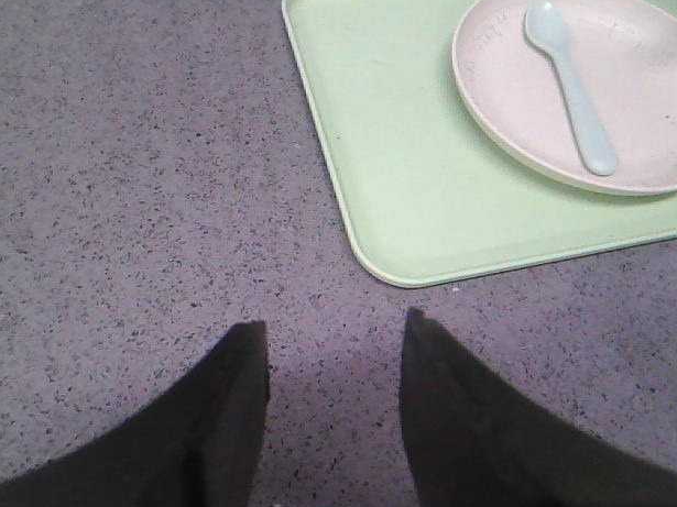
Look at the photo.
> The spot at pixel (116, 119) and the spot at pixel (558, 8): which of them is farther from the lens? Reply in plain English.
The spot at pixel (558, 8) is deeper.
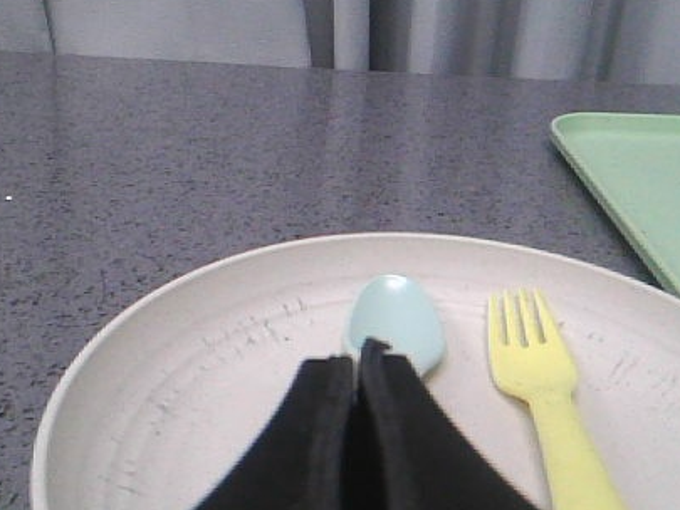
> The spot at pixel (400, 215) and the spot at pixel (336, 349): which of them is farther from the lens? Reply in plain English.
The spot at pixel (400, 215) is deeper.
